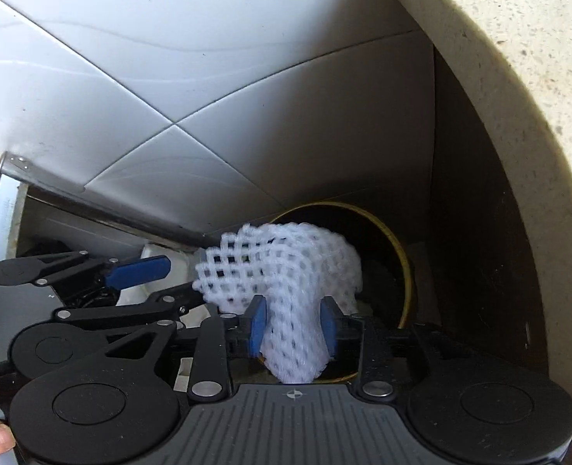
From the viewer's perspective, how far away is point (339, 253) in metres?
0.152

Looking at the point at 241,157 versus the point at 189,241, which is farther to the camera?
the point at 189,241

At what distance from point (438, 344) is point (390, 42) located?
7.21 inches

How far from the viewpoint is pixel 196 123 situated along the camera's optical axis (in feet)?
0.728

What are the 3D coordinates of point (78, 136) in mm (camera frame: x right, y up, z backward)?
(-186, 86, -201)

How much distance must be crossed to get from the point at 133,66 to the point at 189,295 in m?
0.155

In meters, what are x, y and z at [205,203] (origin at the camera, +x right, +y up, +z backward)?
(-0.104, 0.038, -0.363)

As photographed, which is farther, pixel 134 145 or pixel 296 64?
pixel 134 145

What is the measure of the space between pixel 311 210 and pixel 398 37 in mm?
244

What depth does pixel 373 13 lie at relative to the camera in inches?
5.29

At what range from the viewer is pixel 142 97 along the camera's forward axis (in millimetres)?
183

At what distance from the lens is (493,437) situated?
0.034 meters

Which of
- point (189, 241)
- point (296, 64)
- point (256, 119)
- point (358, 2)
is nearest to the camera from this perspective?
point (358, 2)

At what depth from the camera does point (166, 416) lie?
0.046 meters

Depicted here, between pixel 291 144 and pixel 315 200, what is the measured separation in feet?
0.445

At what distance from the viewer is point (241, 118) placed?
224mm

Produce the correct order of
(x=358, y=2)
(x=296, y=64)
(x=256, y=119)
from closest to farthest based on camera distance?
(x=358, y=2) → (x=296, y=64) → (x=256, y=119)

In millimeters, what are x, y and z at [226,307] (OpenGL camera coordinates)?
(-32, -40, -150)

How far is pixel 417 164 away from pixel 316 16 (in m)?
0.235

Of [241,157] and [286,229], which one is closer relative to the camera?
[286,229]

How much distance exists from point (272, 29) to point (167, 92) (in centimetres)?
9.0

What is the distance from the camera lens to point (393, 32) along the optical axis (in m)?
0.148

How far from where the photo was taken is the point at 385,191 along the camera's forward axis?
1.261 feet
